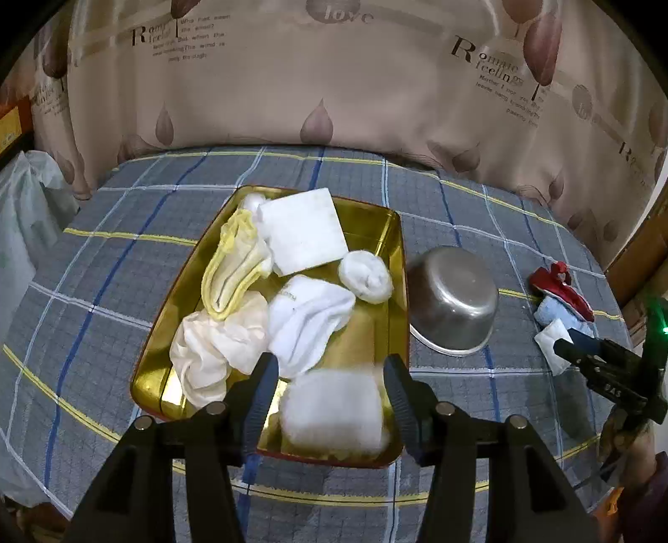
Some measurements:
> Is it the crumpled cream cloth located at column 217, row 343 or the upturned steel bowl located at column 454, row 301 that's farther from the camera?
The upturned steel bowl
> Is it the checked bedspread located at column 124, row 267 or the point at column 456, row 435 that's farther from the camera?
The checked bedspread located at column 124, row 267
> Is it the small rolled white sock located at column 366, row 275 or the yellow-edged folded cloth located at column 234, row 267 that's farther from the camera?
The small rolled white sock
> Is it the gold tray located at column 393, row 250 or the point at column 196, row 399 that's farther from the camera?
The gold tray located at column 393, row 250
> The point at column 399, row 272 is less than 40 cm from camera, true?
Yes
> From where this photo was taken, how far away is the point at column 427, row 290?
Approx. 22.1 cm
